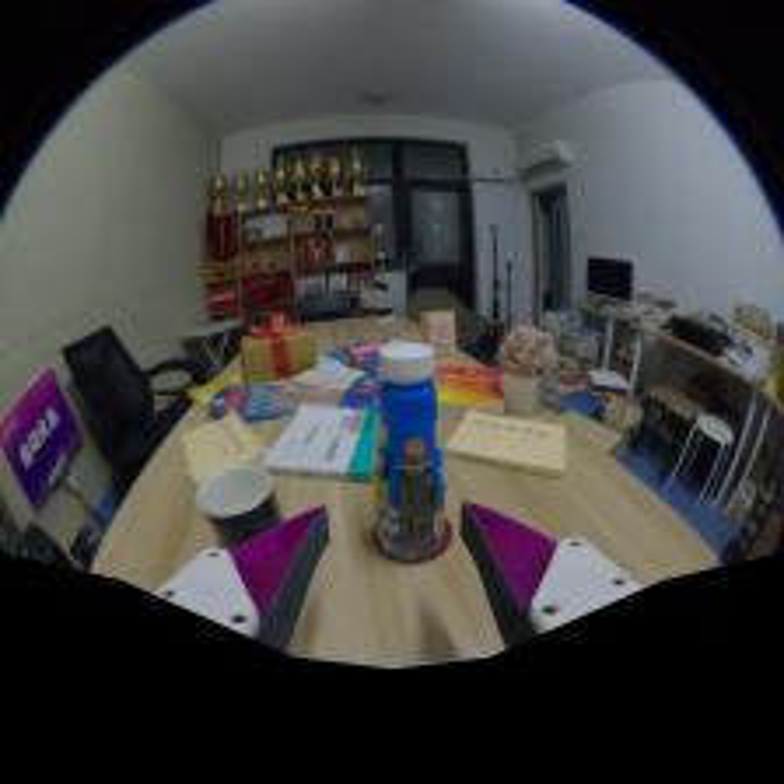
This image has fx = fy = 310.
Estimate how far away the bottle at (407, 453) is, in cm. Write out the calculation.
Actual span ≈ 4.7 cm
Endpoints: (379, 453), (439, 453)
Span in pixels = 439 - 379 = 60 px
Depth = focal length · actual span / span in pixels = 310 · 4.7 / 60 = 24.3 cm
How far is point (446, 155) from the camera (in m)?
2.804
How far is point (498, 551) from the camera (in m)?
0.099
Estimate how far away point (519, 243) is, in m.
3.310
